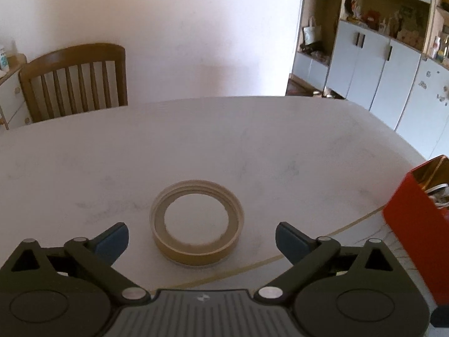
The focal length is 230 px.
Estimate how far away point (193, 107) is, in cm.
36.5
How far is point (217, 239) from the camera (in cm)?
17.2
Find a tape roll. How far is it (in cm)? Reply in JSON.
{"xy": [188, 254], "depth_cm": 16.1}
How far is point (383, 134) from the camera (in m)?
0.36
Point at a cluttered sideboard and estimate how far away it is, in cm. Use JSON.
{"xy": [376, 23], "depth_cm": 148.1}
